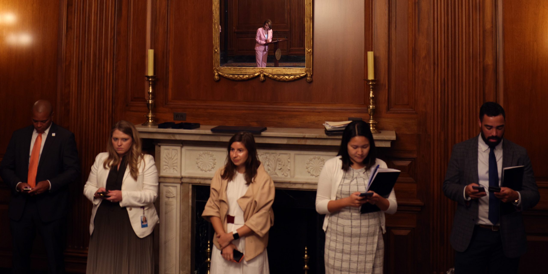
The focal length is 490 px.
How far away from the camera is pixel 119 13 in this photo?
496 cm

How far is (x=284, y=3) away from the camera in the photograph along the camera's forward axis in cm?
467

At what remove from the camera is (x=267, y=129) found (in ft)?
14.8

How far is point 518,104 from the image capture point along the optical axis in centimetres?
429

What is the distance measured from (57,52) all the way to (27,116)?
76cm

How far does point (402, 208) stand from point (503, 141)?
51.5 inches

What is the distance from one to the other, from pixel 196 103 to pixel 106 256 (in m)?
1.72

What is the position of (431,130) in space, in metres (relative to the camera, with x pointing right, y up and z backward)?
(1.44, 0.06, -4.44)

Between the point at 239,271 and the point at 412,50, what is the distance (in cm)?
250

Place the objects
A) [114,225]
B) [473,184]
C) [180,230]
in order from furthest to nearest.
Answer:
[180,230] → [114,225] → [473,184]

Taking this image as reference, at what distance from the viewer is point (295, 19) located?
4660 mm

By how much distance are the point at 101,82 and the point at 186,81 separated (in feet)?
2.89

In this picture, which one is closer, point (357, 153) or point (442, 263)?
point (357, 153)

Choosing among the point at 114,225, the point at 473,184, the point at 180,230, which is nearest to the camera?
the point at 473,184

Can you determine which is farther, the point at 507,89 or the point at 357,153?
the point at 507,89

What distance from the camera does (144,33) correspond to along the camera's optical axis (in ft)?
16.2

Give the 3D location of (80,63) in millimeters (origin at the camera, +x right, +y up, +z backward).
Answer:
(-1985, 757, -5008)

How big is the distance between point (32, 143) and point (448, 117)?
3.89m

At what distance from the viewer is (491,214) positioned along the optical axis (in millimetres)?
3332

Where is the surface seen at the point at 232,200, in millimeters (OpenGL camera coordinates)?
(-316, -477, -3682)

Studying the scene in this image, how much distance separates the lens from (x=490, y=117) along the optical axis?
3.31m

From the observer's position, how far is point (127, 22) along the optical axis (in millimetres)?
4961

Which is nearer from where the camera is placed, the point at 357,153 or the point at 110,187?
the point at 357,153
